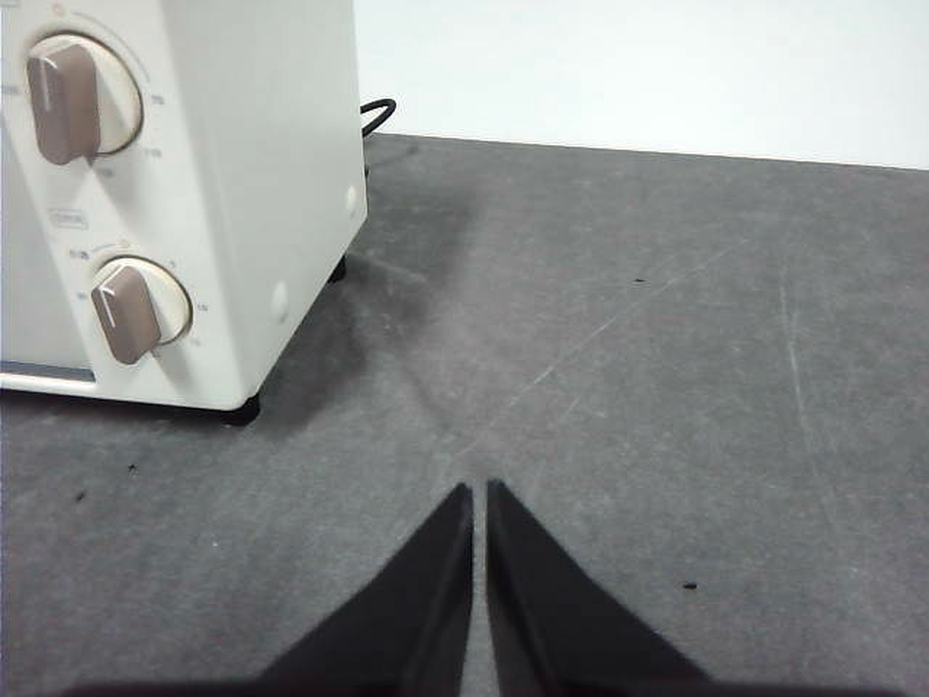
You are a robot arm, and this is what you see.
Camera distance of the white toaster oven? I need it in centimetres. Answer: 21.8 centimetres
